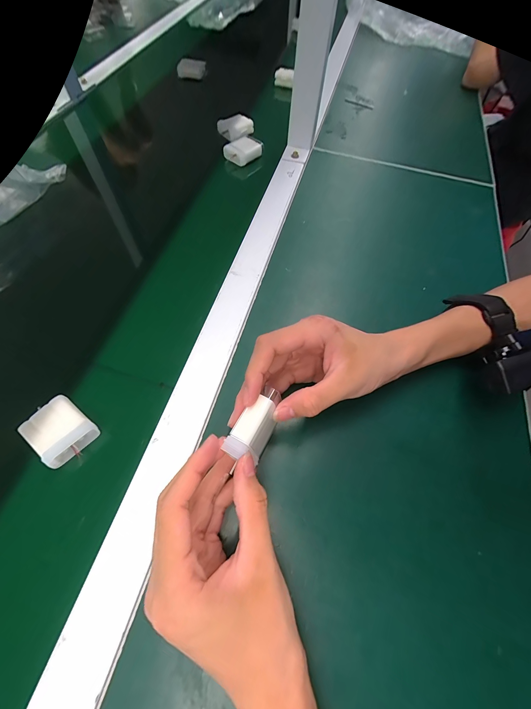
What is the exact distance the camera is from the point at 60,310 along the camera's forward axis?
104.0cm

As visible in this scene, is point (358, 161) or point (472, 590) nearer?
point (472, 590)

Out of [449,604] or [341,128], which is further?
[341,128]

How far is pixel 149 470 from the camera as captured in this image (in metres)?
0.243

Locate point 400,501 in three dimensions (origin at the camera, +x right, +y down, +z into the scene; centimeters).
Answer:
(11.5, 12.5, 24.4)

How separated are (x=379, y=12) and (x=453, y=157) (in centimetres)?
38.6

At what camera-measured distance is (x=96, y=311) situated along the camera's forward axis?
104.7 centimetres

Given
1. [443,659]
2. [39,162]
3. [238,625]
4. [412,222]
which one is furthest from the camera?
[39,162]

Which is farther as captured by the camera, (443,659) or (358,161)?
(358,161)

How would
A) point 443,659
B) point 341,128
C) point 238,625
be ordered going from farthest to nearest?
point 341,128 > point 443,659 > point 238,625

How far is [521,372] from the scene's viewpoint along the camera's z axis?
0.245 m

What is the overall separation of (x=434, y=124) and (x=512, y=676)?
0.704 m

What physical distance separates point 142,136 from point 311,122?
82.3 centimetres

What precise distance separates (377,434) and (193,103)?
30.23 inches

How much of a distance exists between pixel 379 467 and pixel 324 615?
0.386ft

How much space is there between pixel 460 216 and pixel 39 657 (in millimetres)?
673

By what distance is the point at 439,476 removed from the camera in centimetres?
25.3

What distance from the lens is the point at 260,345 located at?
20.2cm

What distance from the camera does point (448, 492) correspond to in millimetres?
249

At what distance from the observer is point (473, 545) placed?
0.232m

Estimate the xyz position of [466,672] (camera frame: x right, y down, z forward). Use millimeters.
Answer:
(137, 218, 196)

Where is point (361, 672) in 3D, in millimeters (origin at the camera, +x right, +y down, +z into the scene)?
(65, 214, 193)

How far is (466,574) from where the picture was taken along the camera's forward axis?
8.73 inches
